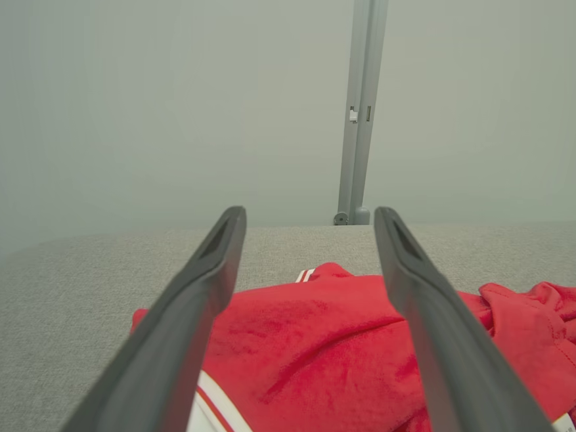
what is distance of the surface at (220, 372) to the camera
(Unit: centimeters)
23.9 cm
what is distance of the surface at (500, 238) to the camera
(Unit: centimeters)
45.9 cm
what is distance of the surface at (310, 332) to the camera
(Unit: centimeters)
24.1 cm
what is distance of the surface at (158, 337) to the camera
(Unit: centimeters)
6.5 cm
what is distance of the surface at (53, 201) to the camera
(Unit: centimeters)
74.7 cm
